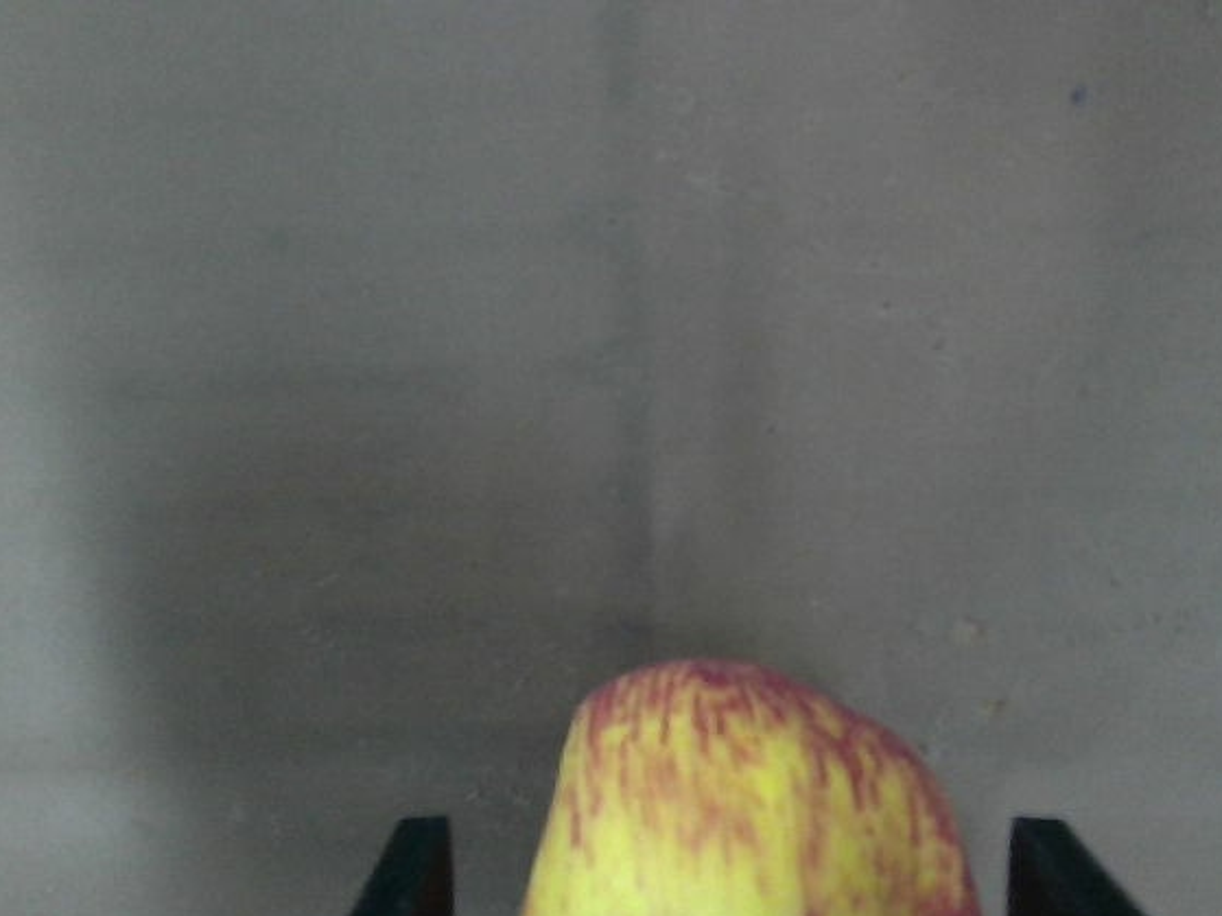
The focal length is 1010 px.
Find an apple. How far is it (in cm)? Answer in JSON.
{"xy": [748, 884], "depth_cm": 10.8}
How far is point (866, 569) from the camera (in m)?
0.16
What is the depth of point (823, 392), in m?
0.15
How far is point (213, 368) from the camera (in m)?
0.15
